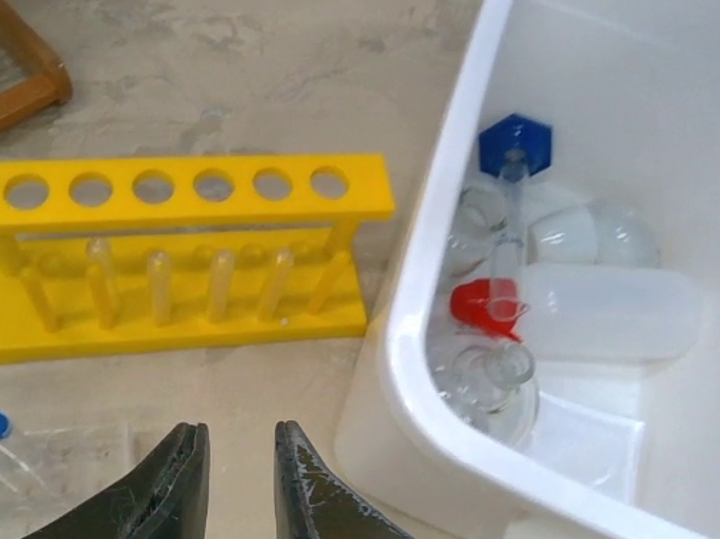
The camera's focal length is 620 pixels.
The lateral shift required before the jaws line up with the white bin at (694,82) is 10.7 in right.
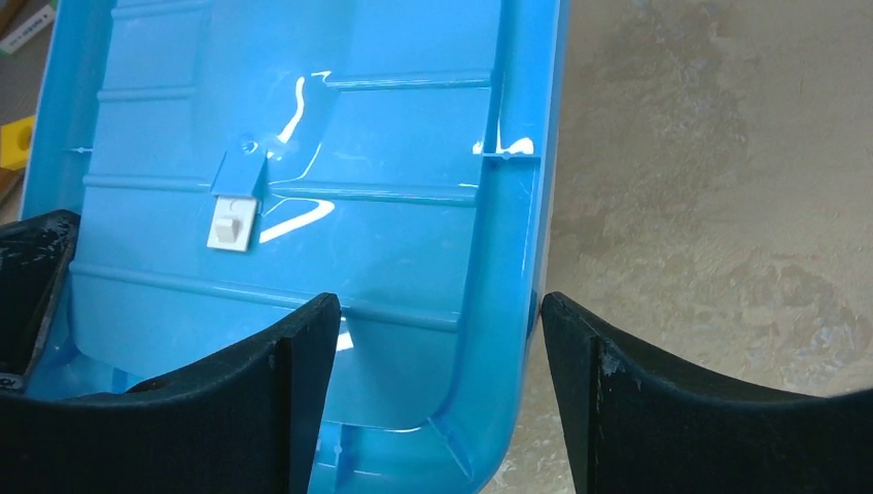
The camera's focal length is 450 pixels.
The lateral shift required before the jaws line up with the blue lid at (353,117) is 1.3 in left.
